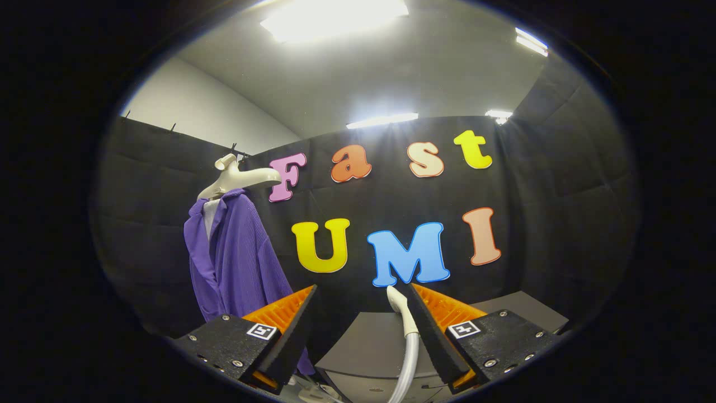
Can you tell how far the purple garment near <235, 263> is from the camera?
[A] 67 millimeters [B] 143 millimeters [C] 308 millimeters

[C] 308 millimeters

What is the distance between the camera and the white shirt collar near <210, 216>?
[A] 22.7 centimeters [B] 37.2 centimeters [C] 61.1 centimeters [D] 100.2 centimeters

[B] 37.2 centimeters

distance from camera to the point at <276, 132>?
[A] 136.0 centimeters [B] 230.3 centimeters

[B] 230.3 centimeters

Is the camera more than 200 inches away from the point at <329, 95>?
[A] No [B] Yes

[A] No

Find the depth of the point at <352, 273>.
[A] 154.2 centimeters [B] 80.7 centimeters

[B] 80.7 centimeters

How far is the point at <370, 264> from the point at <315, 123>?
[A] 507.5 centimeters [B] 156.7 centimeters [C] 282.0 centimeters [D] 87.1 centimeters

[C] 282.0 centimeters

